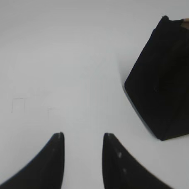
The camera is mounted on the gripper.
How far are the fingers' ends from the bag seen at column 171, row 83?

229mm

